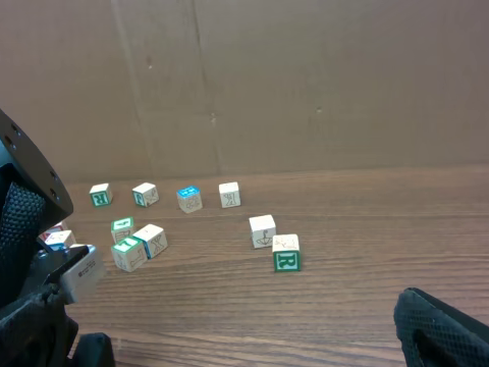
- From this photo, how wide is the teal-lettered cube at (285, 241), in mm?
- 28 millimeters
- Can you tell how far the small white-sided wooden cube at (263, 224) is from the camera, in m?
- 0.419 meters
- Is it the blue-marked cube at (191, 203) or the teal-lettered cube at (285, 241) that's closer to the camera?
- the teal-lettered cube
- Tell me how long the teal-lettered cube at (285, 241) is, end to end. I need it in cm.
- 4.0 centimeters
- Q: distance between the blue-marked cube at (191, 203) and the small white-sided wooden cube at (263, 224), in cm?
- 15.9 centimeters
